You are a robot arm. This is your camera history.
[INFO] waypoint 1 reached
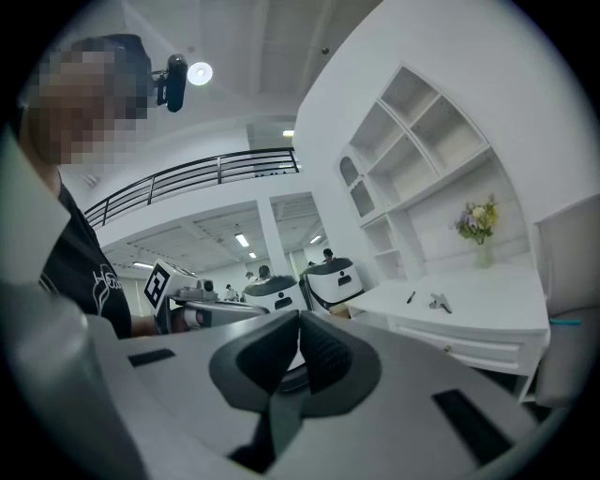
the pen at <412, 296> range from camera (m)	0.59
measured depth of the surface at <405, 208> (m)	0.89
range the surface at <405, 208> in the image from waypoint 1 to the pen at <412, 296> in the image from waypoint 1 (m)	0.64
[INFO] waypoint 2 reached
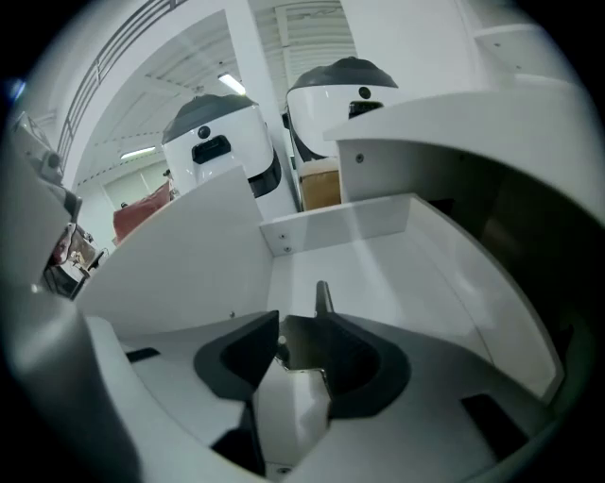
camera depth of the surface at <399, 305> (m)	0.16
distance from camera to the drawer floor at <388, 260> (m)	0.22
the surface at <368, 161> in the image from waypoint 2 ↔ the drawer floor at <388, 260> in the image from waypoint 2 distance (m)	0.17
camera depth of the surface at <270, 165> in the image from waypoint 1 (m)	2.73
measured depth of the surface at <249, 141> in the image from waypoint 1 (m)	3.12
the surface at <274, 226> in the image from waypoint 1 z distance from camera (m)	2.17
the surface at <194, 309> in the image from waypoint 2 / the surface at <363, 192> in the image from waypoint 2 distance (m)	0.27
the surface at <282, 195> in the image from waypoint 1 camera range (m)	2.35
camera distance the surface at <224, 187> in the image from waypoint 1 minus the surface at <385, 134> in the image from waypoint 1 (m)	1.26
